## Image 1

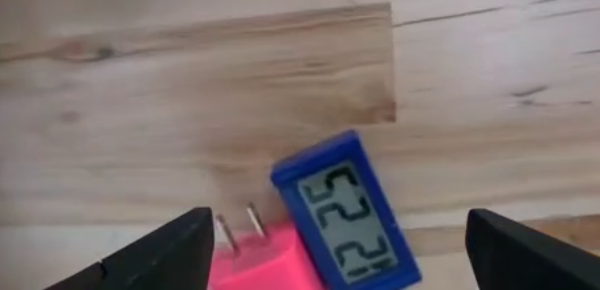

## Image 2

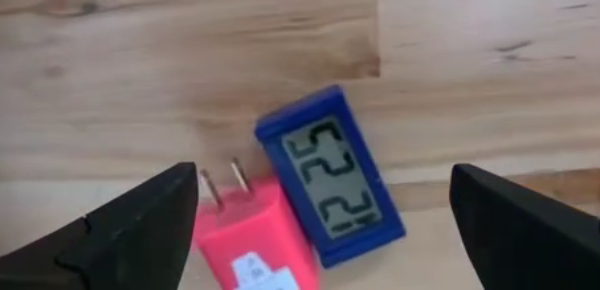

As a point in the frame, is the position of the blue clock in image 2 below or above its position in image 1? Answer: above
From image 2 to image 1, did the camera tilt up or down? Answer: up
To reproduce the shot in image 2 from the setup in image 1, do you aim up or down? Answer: down
